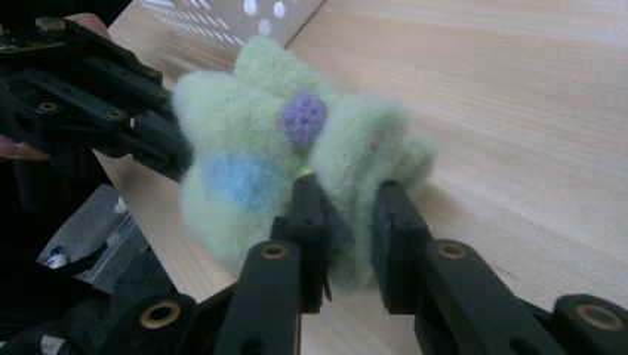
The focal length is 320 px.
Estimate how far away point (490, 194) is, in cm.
11.6
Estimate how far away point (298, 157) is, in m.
0.098
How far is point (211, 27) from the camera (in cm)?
22.6
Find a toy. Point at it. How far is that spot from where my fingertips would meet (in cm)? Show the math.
Where the fingertips would meet: pixel (338, 196), depth ≈ 11.2 cm
Toy: pixel (245, 124), depth ≈ 9.6 cm
Ahead = object depth - fingertip depth = 9.6 - 11.2 = -1.6 cm
Right of the fingertips ≈ -2.9 cm
Down from the fingertips ≈ -2.2 cm
Straight-line distance = √(ahead² + right² + down²) = √((-1.6)² + (-2.9)² + (-2.2)²) = 4.0 cm
